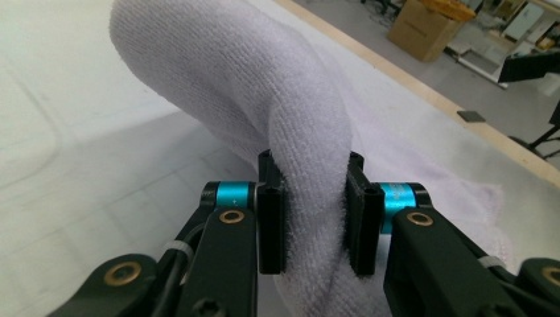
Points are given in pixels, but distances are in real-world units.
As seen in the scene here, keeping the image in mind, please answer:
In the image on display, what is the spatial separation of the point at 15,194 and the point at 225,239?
129mm

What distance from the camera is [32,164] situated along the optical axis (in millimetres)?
142

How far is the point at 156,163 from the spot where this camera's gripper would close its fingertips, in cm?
9.6

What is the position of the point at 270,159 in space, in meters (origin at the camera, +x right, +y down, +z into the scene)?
(-0.003, 0.000, 0.089)

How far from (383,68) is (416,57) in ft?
7.667

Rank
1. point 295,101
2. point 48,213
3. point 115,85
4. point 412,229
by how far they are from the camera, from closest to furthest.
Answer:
point 412,229 → point 295,101 → point 48,213 → point 115,85

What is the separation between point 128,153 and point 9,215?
5.7 cm

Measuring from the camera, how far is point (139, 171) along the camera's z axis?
15.8 cm

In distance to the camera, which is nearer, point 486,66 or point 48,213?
point 48,213

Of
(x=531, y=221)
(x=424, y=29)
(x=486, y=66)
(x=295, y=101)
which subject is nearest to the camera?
(x=295, y=101)

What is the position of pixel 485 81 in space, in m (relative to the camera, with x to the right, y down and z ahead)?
(1.870, -0.704, 2.593)

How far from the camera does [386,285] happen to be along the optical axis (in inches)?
2.97

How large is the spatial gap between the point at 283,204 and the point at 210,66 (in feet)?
0.162

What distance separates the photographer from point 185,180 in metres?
0.164

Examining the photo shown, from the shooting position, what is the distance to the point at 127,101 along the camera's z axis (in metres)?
0.192

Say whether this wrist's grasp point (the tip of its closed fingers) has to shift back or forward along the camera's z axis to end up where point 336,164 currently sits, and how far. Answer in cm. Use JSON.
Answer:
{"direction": "back", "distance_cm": 2.7}

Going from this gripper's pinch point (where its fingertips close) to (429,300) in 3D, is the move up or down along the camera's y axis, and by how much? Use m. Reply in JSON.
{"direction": "down", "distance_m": 0.019}

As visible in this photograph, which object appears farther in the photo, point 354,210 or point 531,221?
point 531,221

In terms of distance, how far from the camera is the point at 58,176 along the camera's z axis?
142 mm

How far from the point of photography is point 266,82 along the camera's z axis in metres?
0.088

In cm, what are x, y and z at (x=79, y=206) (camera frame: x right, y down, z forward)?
(-9.5, 2.3, 13.5)

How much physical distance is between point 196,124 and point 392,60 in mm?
2350

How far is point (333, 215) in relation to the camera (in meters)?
0.084

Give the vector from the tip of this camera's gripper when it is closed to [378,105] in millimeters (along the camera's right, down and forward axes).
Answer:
(92, -63, 184)

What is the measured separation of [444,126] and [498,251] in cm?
15.8

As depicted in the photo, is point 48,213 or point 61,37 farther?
point 61,37

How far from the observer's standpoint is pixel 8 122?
15.4 centimetres
